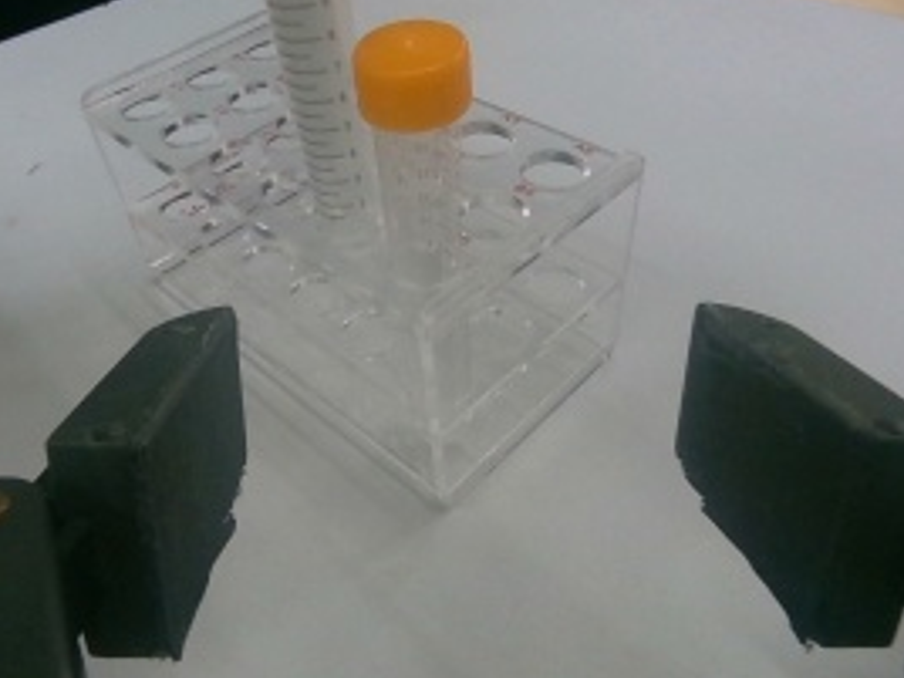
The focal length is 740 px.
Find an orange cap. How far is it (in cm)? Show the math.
Pixel: (413, 52)
Edge pixels: (355, 75), (470, 75)
Size in the image = 470 - 355 = 115 px
Real size ≈ 2.0 cm
Depth = focal length · real size / size in the image = 740 · 2.0 / 115 = 12.9 cm
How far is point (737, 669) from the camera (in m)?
0.170
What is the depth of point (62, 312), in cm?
27.5
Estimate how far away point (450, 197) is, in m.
0.147
